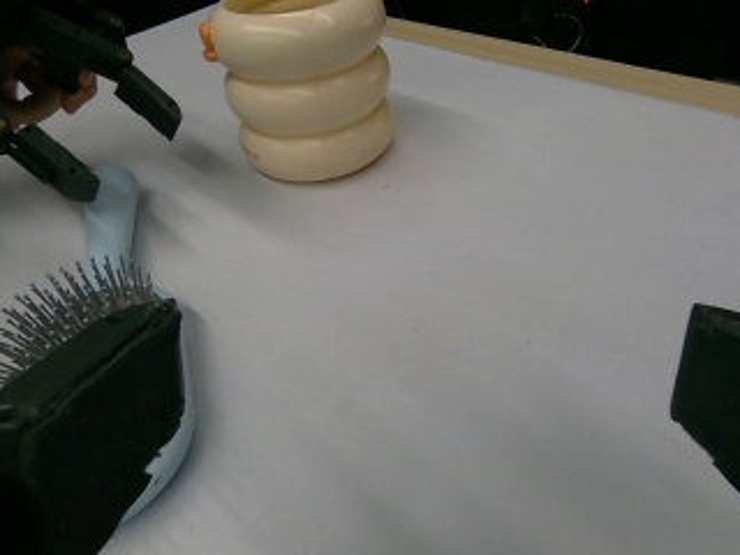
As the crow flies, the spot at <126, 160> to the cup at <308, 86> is 176 millimetres.
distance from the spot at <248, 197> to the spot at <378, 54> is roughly 117 millimetres
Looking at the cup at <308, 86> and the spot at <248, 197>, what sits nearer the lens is the cup at <308, 86>.
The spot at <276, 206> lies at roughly 307 millimetres from the camera.
